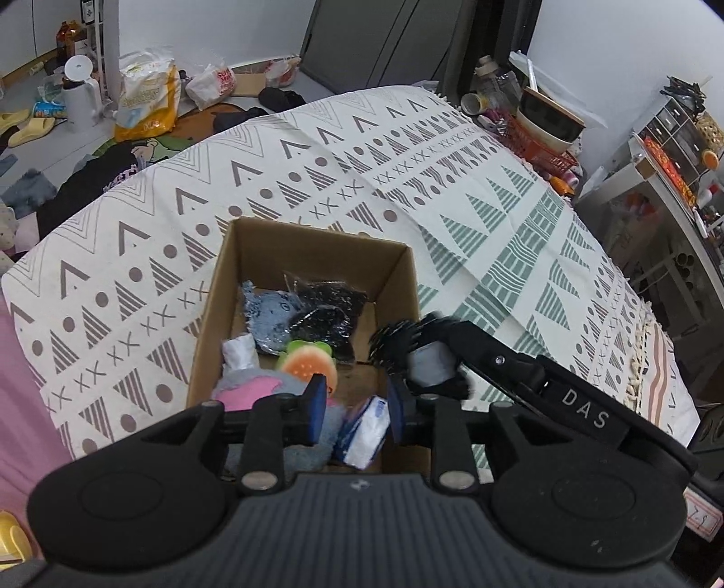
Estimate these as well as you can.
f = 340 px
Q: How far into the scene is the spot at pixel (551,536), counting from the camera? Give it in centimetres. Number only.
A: 3.9
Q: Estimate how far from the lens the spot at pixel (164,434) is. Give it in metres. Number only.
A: 0.075
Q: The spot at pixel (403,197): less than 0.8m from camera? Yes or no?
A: Yes
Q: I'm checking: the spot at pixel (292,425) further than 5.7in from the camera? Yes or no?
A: No
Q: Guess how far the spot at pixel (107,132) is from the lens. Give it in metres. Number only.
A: 0.841
